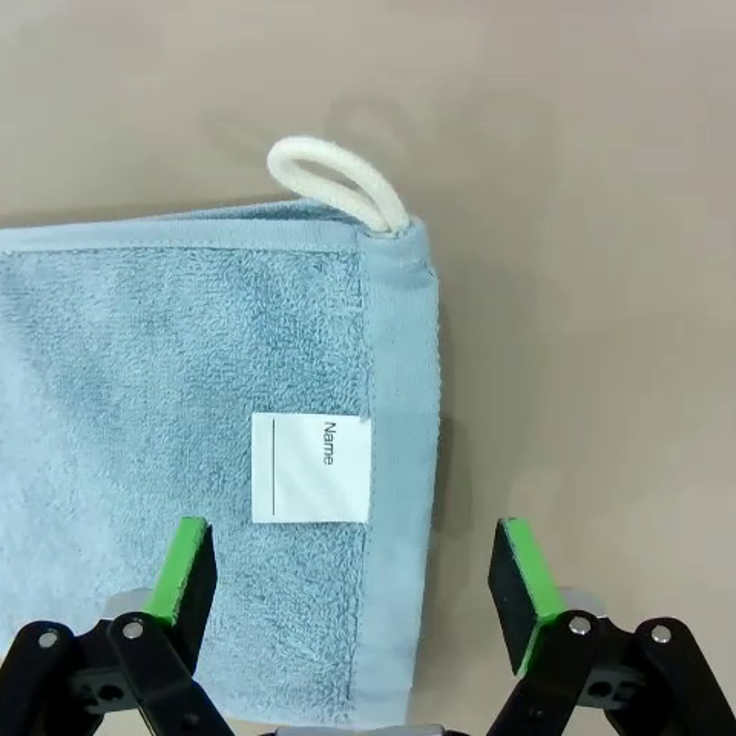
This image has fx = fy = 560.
**For a robot that picked up the small white tag, which way would it carry it to reach the pale blue towel at <57, 384>, left or right in the frame?**
Left.

**Is the width of the small white tag shorter than 2.1cm?**
Nope.

